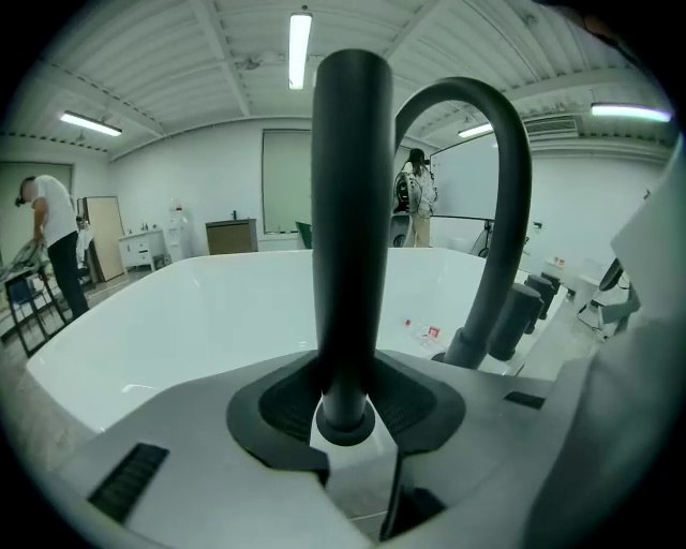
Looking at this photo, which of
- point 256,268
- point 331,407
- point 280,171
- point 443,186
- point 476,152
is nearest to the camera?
point 331,407

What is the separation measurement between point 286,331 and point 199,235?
4.018 metres

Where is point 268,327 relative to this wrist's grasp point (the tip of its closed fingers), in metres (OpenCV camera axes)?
(-0.399, 0.231, 0.660)

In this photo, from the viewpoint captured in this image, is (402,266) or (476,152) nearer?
(402,266)

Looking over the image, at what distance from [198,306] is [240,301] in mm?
230

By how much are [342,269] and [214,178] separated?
4618 millimetres

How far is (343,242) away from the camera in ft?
0.215

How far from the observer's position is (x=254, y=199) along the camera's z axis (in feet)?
10.902

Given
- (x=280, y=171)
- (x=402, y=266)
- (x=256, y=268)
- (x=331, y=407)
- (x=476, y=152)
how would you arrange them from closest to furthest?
(x=331, y=407) < (x=256, y=268) < (x=402, y=266) < (x=476, y=152) < (x=280, y=171)

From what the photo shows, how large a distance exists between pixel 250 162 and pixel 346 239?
4488 millimetres

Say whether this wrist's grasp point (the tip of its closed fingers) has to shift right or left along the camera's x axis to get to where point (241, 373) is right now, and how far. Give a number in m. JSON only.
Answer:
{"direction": "left", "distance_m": 0.060}

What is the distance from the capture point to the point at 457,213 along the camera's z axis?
7.280 feet

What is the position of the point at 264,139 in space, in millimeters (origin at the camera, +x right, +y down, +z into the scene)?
(-1934, -3232, 3036)

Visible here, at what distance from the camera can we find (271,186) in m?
3.439

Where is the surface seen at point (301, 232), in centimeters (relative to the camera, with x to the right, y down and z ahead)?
(-90.2, -87.1, 334.2)

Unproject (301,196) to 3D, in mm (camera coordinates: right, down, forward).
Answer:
(-1044, -1885, 3720)

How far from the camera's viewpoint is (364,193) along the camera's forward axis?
0.192 ft

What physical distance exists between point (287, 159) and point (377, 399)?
454.9cm

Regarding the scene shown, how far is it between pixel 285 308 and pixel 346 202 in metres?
0.811

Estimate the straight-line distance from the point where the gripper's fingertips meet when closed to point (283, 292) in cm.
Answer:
72.5

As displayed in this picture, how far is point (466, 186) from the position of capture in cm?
194.2

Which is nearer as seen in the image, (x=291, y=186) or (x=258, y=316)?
(x=258, y=316)

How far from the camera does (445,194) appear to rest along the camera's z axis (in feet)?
7.745

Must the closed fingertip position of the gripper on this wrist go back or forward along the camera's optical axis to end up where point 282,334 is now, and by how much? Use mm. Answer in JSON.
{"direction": "forward", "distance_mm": 689}

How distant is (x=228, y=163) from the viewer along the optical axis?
2.854 meters

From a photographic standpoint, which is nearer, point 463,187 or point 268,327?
point 268,327

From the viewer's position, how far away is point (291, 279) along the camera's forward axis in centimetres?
76.6
